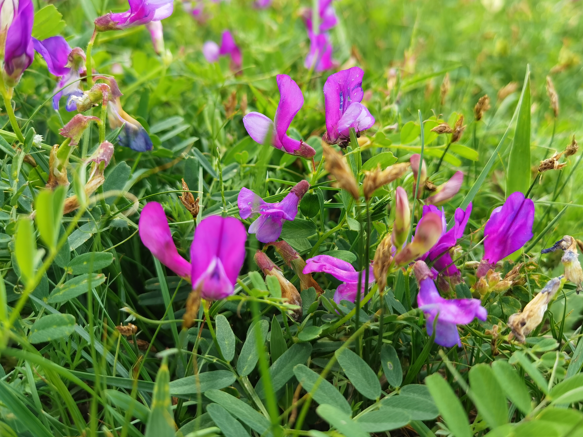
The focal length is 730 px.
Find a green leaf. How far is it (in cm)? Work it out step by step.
Position in the image: (521, 144)
Opposite edges: (517, 190), (528, 65)
Apparent size = √((528 − 517)² + (190 − 65)²) = 125 px
Physical size ≈ 3.4 cm
Depth = focal length × physical size ÷ apparent size = 730 × 3.4 ÷ 125 = 19.9 cm
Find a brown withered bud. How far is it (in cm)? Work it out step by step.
Position in the image: (533, 311)
Opposite edges: (511, 337), (559, 277)
Apparent size = √((559 − 511)² + (337 − 277)²) = 77 px
Physical size ≈ 1.6 cm
Depth = focal length × physical size ÷ apparent size = 730 × 1.6 ÷ 77 = 15.2 cm
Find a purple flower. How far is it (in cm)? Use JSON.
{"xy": [19, 41], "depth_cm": 16.2}
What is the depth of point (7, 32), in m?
0.162
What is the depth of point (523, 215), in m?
0.164
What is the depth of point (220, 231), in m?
0.141
